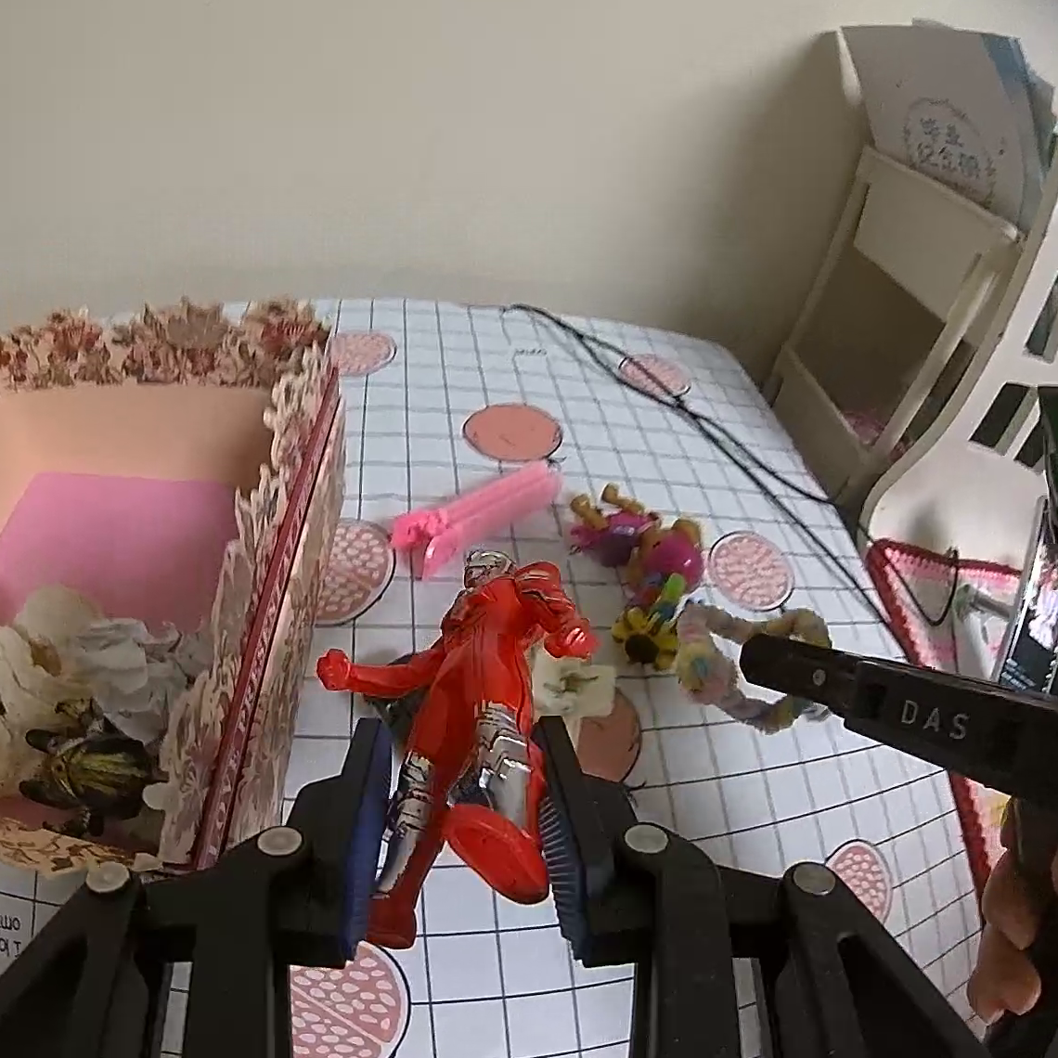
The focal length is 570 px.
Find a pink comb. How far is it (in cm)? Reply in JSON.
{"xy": [433, 534], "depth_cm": 28.7}
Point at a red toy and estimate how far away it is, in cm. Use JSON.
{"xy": [469, 790], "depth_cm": 9.6}
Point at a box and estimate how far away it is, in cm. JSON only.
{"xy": [175, 442], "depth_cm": 29.1}
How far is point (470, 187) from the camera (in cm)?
41.7
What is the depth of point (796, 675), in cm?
15.9
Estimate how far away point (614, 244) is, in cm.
46.3
